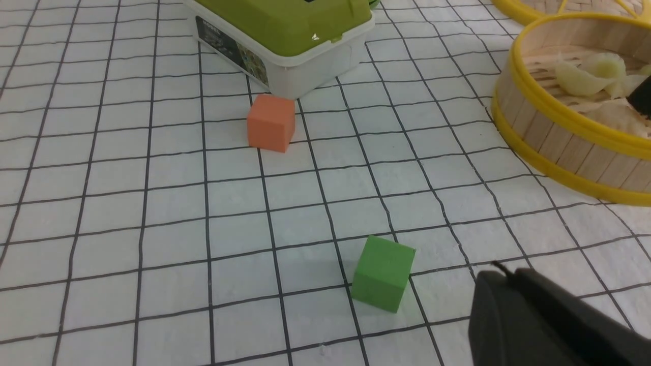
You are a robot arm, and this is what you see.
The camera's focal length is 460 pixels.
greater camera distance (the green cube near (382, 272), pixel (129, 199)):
Pixel (129, 199)
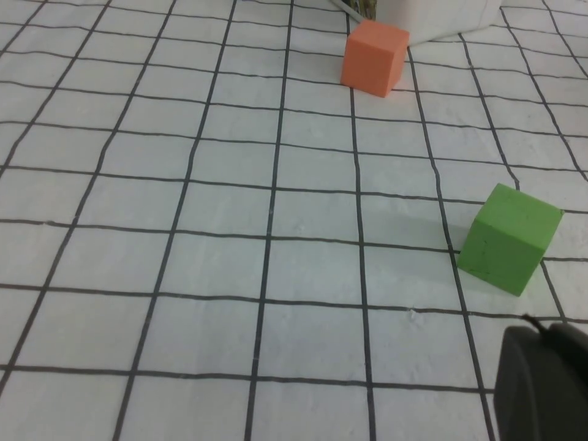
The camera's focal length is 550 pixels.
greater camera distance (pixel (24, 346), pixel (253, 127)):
Pixel (253, 127)
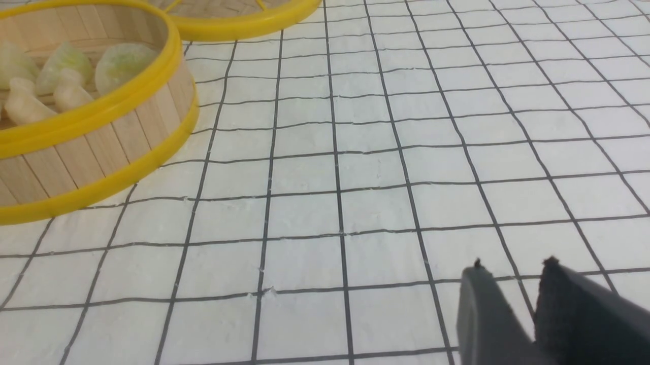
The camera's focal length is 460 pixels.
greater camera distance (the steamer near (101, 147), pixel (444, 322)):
The steamer near (101, 147)
